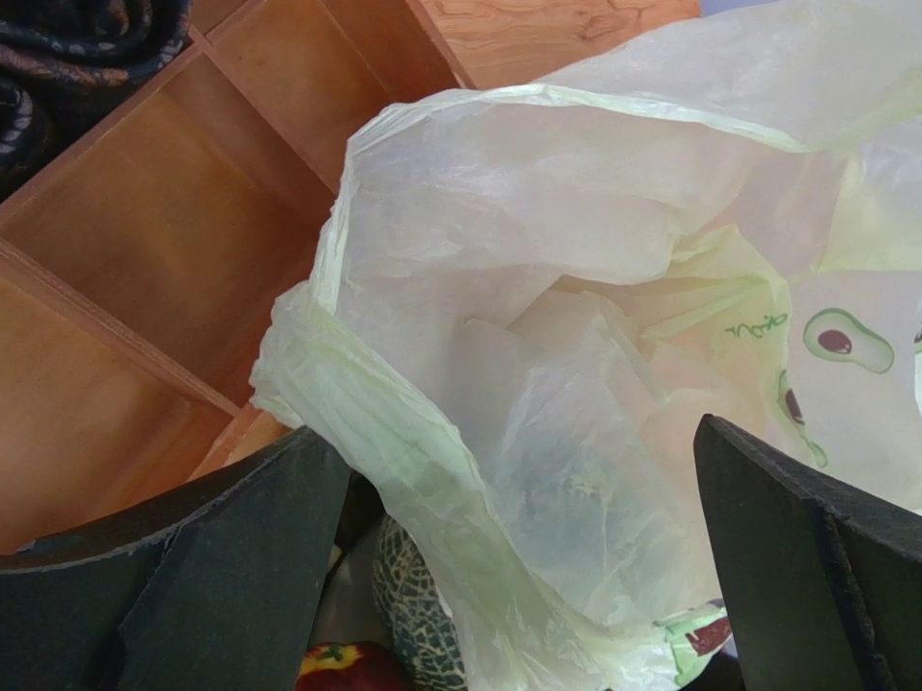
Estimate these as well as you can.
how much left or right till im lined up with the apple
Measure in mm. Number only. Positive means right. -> -60
